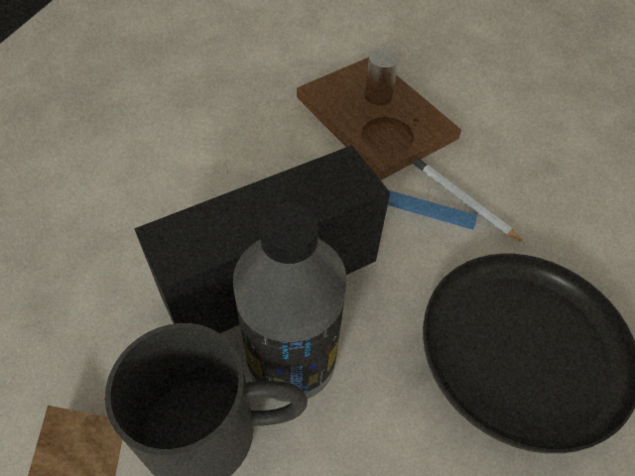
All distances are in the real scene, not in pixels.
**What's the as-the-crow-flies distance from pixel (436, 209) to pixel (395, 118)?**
Around 11cm.

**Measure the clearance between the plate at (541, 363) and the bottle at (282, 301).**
Around 6cm.

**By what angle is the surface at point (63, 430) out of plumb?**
Around 54 degrees.

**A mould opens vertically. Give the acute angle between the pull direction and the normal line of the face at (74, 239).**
Around 0 degrees.

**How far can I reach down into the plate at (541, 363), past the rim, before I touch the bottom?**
Around 2cm.

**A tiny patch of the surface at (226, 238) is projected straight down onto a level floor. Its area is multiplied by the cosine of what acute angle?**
Around 0 degrees.

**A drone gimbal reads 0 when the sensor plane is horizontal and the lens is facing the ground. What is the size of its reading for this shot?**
Around 36 degrees.

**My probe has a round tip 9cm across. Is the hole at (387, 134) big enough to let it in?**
Nope.

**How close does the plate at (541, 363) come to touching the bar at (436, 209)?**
Around 4cm.

